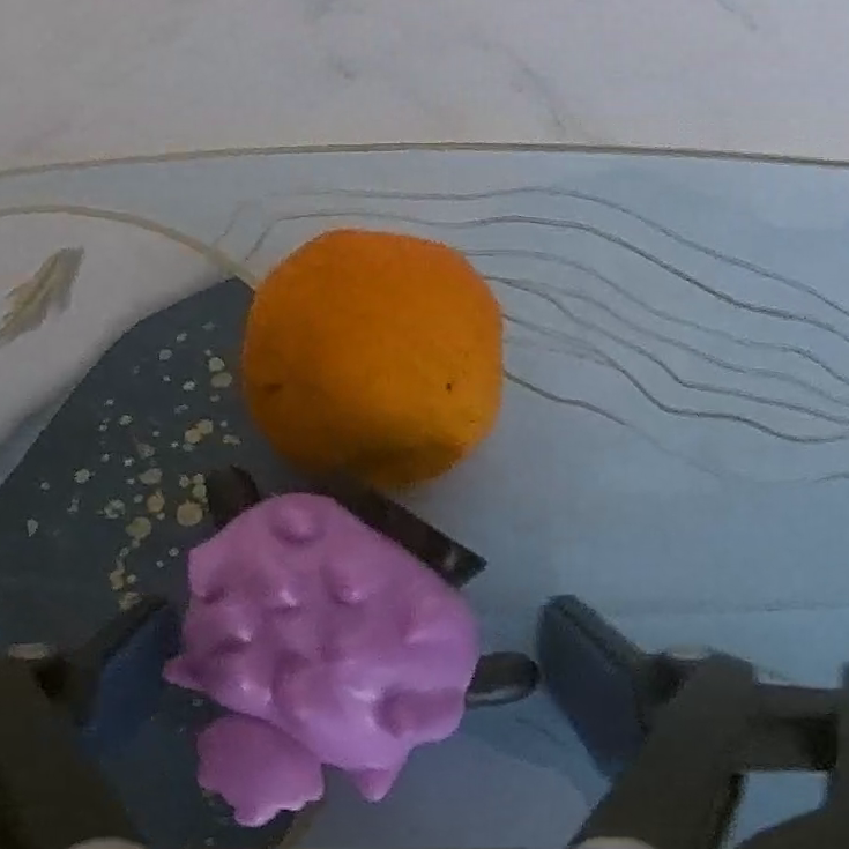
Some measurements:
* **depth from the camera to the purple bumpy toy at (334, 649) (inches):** 4.5
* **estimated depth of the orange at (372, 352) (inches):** 6.0
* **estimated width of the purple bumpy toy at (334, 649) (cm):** 4.4
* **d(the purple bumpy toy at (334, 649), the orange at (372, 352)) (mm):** 56
